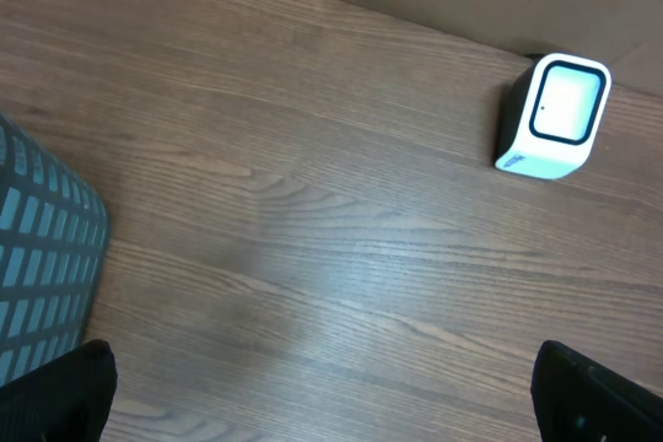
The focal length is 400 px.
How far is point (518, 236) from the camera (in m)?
0.49
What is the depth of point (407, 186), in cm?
49.0
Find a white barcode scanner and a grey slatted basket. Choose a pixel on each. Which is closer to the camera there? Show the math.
White barcode scanner: at (556, 97), depth ≈ 43.9 cm
Grey slatted basket: at (14, 214), depth ≈ 24.9 cm
Compare the depths: 24.9 < 43.9
Closer to the camera: grey slatted basket
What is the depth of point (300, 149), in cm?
48.6
